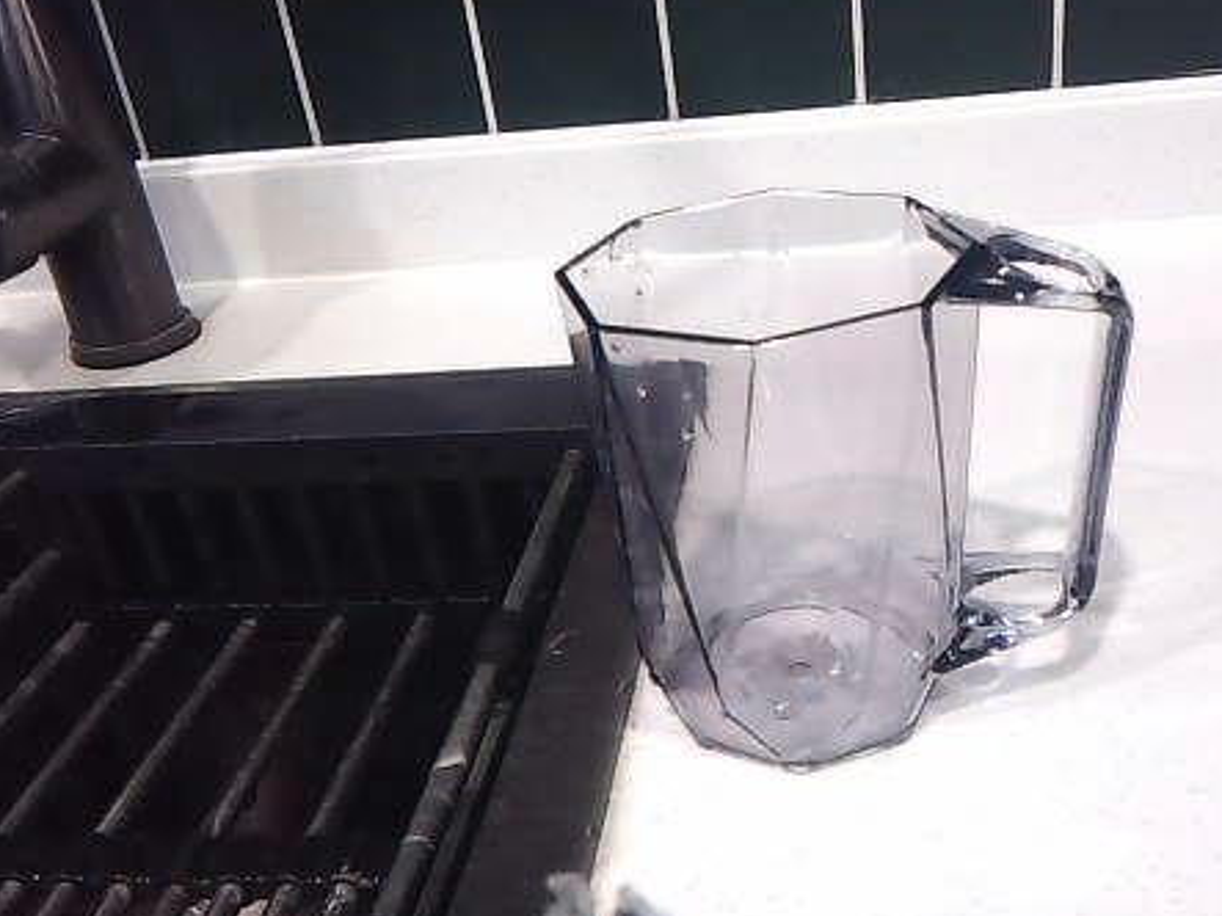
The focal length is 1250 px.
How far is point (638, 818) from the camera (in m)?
0.25
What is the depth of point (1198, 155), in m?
0.50
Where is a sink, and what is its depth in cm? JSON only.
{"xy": [180, 702], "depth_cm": 40.8}
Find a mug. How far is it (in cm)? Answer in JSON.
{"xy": [826, 481], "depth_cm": 23.1}
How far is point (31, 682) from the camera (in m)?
0.41
